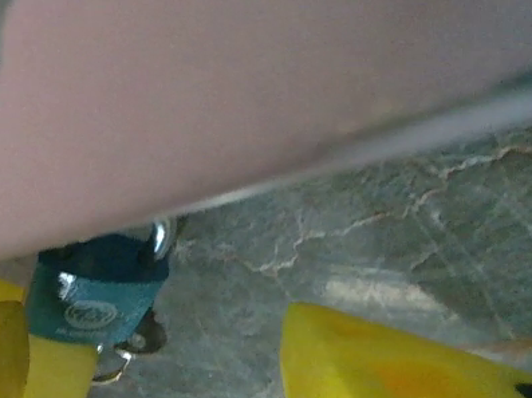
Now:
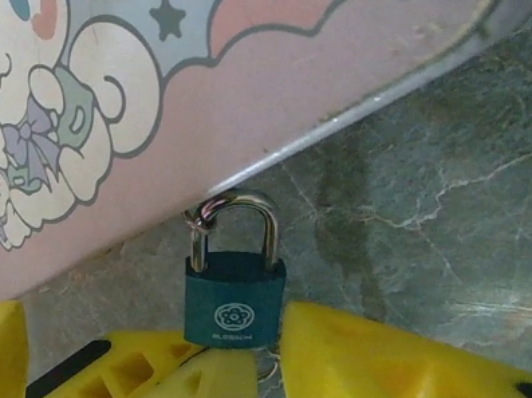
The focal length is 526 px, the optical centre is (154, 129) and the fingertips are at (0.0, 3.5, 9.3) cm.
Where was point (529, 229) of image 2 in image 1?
[380, 290]
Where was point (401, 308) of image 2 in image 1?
[255, 351]
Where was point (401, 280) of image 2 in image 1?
[256, 324]
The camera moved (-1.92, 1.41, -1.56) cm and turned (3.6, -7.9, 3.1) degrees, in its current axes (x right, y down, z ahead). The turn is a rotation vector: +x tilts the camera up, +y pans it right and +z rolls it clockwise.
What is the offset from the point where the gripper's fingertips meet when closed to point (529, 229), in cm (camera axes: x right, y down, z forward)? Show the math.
Same point in image 1: (380, 290)
Lens distortion: small
With the camera's turn undone = (380, 290) rotated by (-3.6, 7.9, -3.1) degrees = (489, 325)
Disparity in y = 325 - 229 = 96 px
Pixels from centre = 325 - 129 = 196 px
Depth = (focal length * move down - pixels from centre * move ahead) / disparity = (526 * 1.41 - 196 * (-1.56)) / 96 = (741.66 - (-305.76)) / 96 = 1047.42 / 96 = 10.9 cm
Right of the camera = (x - centre x) * depth / focal length = (529 - 154) * 10.9 / 526 = 7.8 cm
Down from the camera = (y - centre y) * depth / focal length = (229 - 129) * 10.9 / 526 = 2.1 cm
Offset = (right, down, depth) - fingertips = (7.8, 2.1, 10.9) - (0.0, 3.5, 9.3) = (7.8, -1.4, 1.6) cm
Between the fingers? no
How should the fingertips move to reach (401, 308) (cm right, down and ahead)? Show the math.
Same point in image 1: (255, 351)
Lens distortion: small
With the camera's turn undone = (255, 351) rotated by (-3.6, 7.9, -3.1) degrees = (351, 393)
Disparity in y = 393 - 308 = 85 px
Pixels from centre = 393 - 129 = 264 px
Depth = (focal length * move down - pixels from centre * move ahead) / disparity = (526 * 1.41 - 264 * (-1.56)) / 85 = (741.66 - (-411.84)) / 85 = 1153.5 / 85 = 13.6 cm
Right of the camera = (x - centre x) * depth / focal length = (401 - 154) * 13.6 / 526 = 6.4 cm
Down from the camera = (y - centre y) * depth / focal length = (308 - 129) * 13.6 / 526 = 4.6 cm
Offset = (right, down, depth) - fingertips = (6.4, 4.6, 13.6) - (0.0, 3.5, 9.3) = (6.4, 1.1, 4.3) cm
Between the fingers? no
